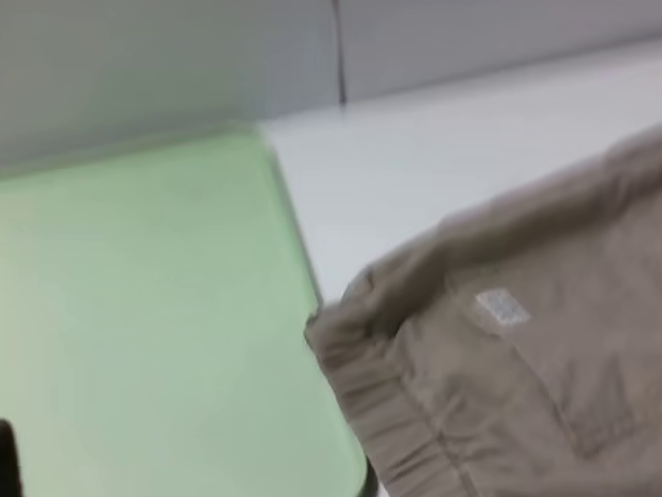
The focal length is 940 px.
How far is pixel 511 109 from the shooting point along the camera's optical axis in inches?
30.22

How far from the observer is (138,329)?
61.8 centimetres

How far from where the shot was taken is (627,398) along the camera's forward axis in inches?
21.39

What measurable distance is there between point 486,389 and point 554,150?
264mm

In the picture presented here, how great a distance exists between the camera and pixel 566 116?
0.754m

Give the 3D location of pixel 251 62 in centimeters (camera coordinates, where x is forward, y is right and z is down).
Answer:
(74.2, -6.3, -14.7)

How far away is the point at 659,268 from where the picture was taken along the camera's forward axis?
59.4cm

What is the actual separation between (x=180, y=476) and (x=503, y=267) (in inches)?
9.27

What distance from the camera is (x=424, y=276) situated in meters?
0.559

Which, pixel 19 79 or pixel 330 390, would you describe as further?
pixel 19 79

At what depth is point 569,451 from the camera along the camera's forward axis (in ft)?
1.700

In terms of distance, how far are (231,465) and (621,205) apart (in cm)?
30.9

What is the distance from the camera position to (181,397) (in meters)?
0.577

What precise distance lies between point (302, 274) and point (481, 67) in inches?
10.78

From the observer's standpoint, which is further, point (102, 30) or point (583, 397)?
point (102, 30)

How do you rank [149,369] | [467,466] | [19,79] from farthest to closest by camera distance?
[19,79] → [149,369] → [467,466]

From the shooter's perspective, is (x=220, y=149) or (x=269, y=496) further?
(x=220, y=149)

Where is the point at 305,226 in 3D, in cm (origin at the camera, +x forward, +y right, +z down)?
(68.6, -1.9, -1.6)

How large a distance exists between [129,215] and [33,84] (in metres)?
0.127

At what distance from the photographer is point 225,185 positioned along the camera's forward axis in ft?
2.354

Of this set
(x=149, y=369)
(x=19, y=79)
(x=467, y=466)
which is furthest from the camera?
(x=19, y=79)

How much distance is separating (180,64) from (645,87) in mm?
375

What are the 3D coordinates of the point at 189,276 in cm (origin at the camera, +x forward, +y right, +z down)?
(65.0, -9.8, 1.9)
